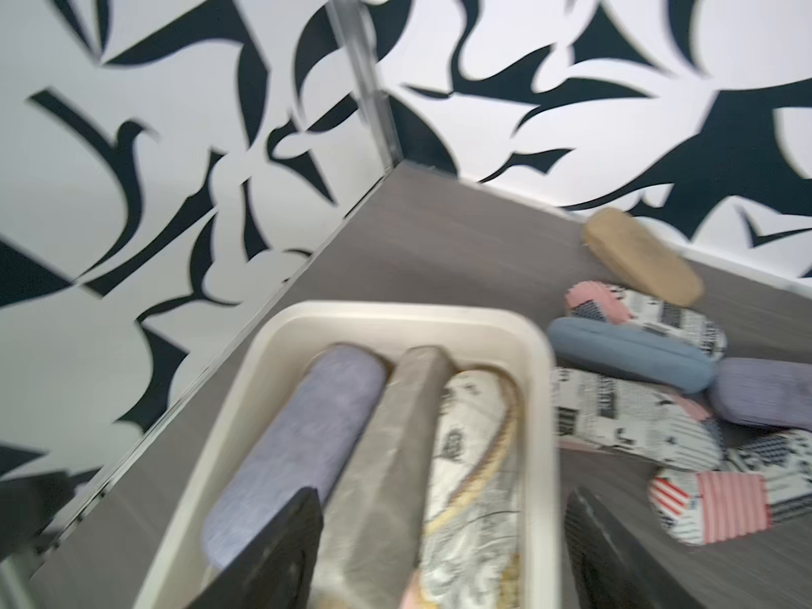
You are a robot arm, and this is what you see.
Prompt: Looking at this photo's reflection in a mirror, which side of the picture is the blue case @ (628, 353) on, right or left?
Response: Left

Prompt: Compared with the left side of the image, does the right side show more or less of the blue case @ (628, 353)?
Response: More

